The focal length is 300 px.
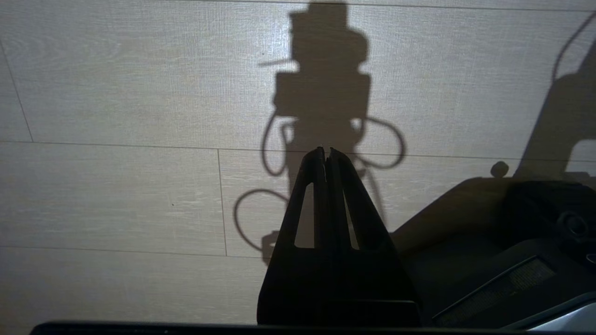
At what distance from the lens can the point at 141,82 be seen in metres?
0.418

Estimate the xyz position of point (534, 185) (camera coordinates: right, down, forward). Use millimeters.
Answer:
(339, 19, 429)

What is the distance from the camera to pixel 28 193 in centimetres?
49.5

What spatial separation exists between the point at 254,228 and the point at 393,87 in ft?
0.997

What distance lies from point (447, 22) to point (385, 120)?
0.142 metres

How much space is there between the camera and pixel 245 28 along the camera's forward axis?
388 mm

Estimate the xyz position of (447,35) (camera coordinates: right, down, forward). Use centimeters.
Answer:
(19.1, -17.5, 38.4)

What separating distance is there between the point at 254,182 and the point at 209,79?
163 millimetres

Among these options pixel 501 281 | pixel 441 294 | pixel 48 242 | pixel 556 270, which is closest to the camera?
pixel 556 270

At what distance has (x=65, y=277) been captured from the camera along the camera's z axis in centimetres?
56.1

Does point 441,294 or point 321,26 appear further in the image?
point 321,26

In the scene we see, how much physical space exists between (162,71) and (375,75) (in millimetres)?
291

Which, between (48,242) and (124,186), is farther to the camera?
(48,242)

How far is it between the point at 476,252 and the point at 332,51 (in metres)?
0.346

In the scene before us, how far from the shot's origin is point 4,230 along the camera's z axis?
0.526m

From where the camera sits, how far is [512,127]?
426 millimetres

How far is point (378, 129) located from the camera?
17.06 inches

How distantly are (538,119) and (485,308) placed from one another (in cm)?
29.4

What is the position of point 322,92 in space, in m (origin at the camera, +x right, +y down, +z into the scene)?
(0.033, -0.110, 0.416)

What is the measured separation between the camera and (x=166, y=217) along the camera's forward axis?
50.0cm

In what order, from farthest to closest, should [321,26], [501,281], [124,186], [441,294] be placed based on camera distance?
[124,186], [321,26], [441,294], [501,281]

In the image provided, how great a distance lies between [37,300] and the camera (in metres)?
0.588

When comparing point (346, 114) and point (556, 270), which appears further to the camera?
point (346, 114)
